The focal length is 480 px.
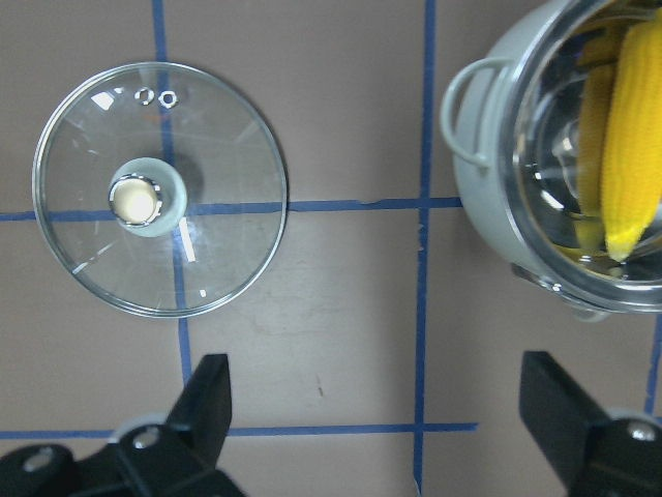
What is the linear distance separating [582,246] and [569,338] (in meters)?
0.110

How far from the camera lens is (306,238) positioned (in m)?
0.465

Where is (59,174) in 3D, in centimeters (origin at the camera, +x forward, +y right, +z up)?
(45.4, -26.3, 6.8)

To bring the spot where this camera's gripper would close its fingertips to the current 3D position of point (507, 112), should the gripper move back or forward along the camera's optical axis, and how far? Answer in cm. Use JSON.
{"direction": "forward", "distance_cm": 15.7}

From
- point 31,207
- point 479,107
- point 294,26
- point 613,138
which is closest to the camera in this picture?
point 479,107

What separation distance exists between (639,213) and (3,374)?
610 millimetres

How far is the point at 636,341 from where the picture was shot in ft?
1.586

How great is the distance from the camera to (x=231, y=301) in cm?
48.0

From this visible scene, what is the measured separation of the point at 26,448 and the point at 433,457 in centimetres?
48.5

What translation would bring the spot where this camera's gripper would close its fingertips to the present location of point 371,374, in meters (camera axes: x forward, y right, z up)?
(0.334, 0.022, -0.091)

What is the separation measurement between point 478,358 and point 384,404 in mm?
107

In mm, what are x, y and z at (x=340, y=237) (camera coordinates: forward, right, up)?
(465, 1, 9)

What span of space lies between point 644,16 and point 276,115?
0.982 ft

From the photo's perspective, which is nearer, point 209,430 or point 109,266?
point 209,430

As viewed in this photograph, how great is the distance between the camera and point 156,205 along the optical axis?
39.8 cm

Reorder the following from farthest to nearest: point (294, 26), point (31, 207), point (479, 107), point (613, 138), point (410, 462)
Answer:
point (410, 462), point (31, 207), point (294, 26), point (613, 138), point (479, 107)

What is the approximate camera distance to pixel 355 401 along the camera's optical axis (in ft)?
1.639

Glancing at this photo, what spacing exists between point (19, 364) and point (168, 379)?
0.153 m

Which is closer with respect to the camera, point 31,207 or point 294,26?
point 294,26

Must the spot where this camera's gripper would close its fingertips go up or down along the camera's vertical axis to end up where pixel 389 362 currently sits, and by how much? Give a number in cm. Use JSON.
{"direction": "down", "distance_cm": 7.9}

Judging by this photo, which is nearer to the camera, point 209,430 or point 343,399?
point 209,430

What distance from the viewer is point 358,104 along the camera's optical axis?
43.9 cm

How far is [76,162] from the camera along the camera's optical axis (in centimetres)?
45.2

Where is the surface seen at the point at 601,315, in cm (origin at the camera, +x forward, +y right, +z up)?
(37.0, 20.1, -5.3)

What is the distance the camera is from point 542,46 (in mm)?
305

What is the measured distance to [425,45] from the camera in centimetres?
42.8

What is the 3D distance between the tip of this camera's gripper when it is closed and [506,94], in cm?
23.0
